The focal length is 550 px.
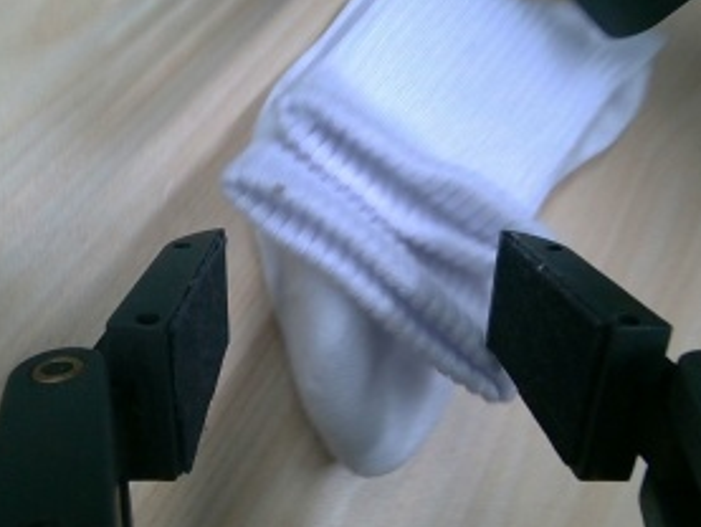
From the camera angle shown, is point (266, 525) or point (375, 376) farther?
point (266, 525)

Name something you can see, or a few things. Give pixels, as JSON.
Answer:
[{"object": "sock", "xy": [446, 160]}]

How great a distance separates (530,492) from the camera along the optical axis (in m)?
0.149

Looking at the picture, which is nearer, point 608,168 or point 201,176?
point 201,176

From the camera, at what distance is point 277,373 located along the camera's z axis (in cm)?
13.6

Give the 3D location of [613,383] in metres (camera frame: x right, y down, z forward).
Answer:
(0.033, 0.015, 0.071)

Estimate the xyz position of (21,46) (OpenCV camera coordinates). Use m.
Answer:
(-0.086, -0.056, 0.139)

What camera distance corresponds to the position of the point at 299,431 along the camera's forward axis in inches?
5.27

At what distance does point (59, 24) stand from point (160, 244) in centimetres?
6.7

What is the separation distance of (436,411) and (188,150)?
9.4cm

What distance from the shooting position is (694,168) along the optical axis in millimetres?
205

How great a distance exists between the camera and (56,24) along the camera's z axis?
0.144 metres

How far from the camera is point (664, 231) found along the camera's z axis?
0.192 m

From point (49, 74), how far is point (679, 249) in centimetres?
20.2

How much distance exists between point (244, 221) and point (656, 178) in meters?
0.146

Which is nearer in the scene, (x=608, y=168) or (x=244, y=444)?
(x=244, y=444)

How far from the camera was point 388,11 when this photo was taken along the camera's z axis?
0.163 meters

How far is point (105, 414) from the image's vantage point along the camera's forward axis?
6.1 centimetres
